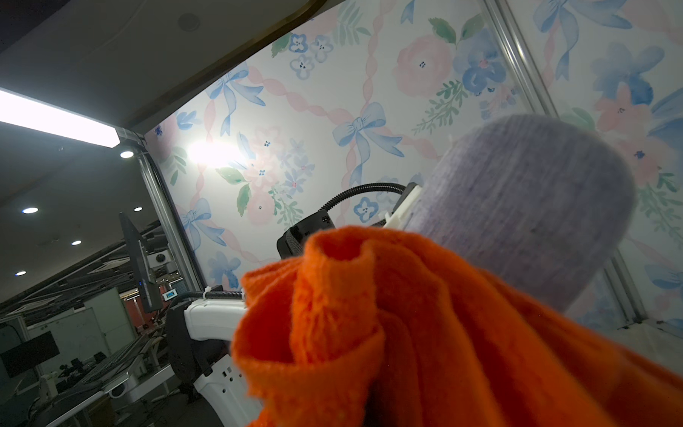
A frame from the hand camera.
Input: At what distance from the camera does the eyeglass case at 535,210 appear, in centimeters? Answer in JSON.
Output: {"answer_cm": 8.3}
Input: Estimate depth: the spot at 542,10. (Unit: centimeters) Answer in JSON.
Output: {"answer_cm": 55.0}
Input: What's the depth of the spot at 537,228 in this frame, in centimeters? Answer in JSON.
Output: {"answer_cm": 8.3}
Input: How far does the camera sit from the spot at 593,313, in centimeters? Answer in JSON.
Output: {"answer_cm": 63.8}
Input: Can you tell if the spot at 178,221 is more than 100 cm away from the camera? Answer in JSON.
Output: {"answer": false}
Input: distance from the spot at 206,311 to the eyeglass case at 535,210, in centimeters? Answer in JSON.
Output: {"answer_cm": 40.0}
